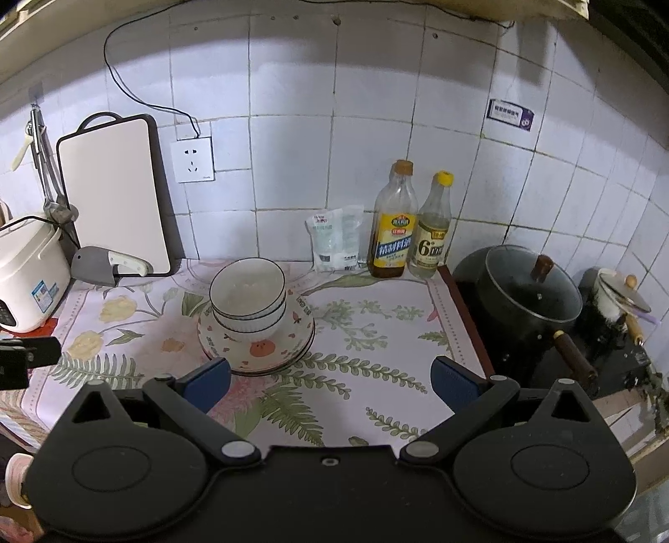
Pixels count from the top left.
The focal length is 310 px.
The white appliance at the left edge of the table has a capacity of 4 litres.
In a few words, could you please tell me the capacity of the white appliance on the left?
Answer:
4 litres
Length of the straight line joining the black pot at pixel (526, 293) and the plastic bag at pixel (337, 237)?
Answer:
about 40.6cm
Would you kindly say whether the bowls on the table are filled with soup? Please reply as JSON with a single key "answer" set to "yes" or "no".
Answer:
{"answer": "no"}
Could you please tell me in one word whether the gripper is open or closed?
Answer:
Open
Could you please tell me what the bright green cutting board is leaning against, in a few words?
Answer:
The tiled wall, but the board is white
